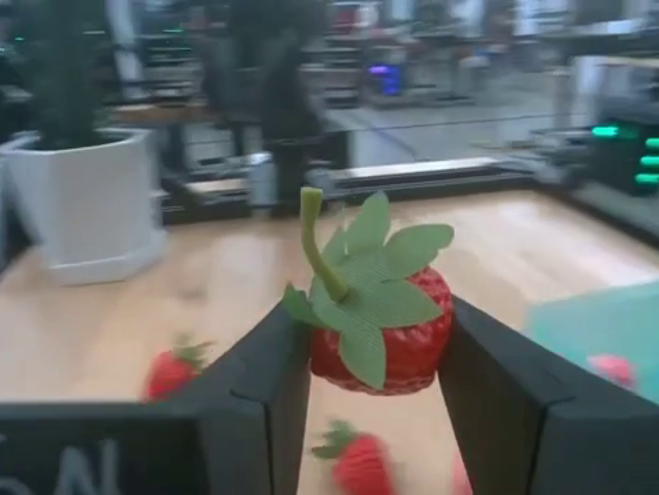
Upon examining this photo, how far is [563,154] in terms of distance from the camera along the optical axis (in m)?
3.635

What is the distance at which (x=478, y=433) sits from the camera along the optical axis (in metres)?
0.075

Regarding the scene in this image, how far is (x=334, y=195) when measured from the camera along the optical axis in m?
0.624

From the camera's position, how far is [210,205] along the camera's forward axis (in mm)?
611

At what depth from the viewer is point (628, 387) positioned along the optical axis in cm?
28.5

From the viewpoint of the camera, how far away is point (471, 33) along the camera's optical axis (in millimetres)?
4019

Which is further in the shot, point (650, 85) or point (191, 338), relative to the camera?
point (650, 85)

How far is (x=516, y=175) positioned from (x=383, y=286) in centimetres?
68.5

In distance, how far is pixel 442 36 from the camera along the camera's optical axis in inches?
160.01

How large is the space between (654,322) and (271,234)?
403 millimetres

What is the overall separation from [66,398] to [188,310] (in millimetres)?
128

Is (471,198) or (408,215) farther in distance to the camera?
(471,198)

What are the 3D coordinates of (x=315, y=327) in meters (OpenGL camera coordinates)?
(-0.003, -0.016, -0.090)

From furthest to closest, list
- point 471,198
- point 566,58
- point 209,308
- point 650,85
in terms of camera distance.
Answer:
1. point 566,58
2. point 650,85
3. point 471,198
4. point 209,308

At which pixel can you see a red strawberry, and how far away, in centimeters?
(379, 330), 8.4 centimeters

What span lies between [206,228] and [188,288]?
0.157 metres

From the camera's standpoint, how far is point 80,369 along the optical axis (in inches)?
13.58

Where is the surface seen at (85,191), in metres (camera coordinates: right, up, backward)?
(-0.239, 0.054, -0.429)
